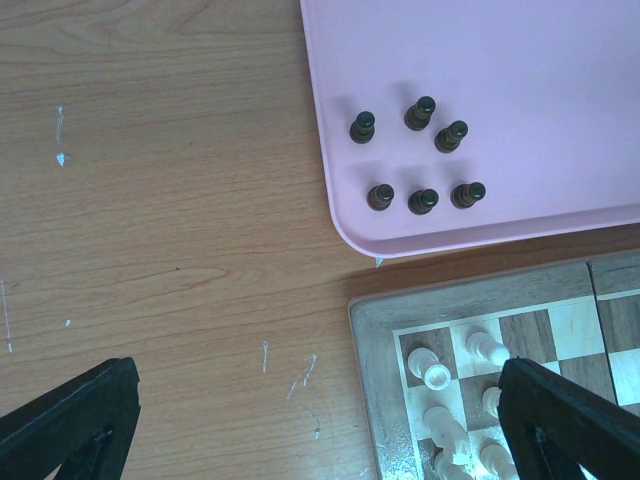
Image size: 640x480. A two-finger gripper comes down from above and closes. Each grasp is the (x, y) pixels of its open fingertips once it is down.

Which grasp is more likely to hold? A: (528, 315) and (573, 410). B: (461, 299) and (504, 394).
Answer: B

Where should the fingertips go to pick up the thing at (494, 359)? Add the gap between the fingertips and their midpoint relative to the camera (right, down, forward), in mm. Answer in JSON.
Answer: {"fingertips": [[458, 332], [506, 358]], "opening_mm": 31, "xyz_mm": [93, 58, 219]}

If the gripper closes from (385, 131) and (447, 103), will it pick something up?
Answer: Yes

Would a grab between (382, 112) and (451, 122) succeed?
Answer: No

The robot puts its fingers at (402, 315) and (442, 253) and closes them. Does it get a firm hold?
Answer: No

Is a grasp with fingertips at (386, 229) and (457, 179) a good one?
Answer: No

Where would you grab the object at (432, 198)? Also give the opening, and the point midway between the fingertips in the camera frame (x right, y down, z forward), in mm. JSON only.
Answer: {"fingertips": [[408, 243], [434, 164]], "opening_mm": 53, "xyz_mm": [67, -24, 248]}

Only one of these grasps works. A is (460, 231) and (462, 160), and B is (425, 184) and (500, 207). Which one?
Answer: A

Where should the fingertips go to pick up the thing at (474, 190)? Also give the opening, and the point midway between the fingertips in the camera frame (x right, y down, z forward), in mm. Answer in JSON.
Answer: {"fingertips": [[451, 170], [475, 221]], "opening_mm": 36, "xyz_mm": [93, -29, 248]}

